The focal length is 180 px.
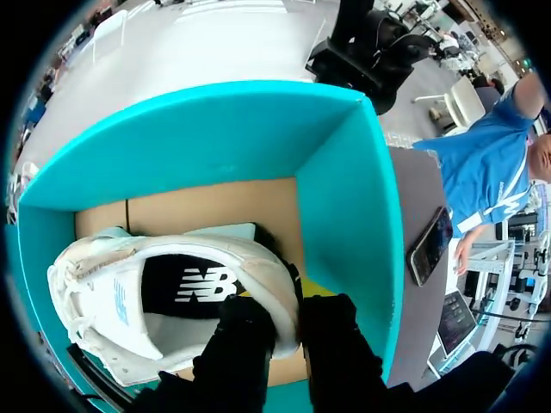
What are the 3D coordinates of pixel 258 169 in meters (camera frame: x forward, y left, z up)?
(0.157, 0.026, 0.038)

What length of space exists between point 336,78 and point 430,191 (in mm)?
723

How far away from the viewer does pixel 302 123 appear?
0.293ft

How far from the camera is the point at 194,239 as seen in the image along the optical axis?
0.083 m

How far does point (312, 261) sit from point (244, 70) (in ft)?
2.579

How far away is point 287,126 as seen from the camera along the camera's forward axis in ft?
0.298

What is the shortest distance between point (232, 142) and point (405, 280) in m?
0.299

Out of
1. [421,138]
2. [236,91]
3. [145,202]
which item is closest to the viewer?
[236,91]

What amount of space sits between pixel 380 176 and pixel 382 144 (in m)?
0.015

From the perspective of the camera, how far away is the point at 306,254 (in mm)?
187

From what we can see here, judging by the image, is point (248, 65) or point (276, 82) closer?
point (276, 82)

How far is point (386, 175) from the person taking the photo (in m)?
0.068

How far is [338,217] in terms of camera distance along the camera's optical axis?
0.370 feet

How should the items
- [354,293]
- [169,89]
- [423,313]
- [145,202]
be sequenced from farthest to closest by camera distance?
[169,89], [423,313], [145,202], [354,293]

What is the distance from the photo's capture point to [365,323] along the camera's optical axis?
0.085 metres

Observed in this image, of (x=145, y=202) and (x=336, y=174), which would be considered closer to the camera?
(x=336, y=174)

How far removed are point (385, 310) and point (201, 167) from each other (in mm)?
154

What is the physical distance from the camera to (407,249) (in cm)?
23.5

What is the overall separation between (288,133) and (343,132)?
0.031 metres

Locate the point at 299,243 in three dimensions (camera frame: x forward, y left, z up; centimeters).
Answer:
(19.6, -1.2, -3.5)

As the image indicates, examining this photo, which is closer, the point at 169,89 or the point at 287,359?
the point at 287,359

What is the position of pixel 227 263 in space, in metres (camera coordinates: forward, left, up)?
(0.082, 0.029, -0.025)

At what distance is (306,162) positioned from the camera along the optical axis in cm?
15.5
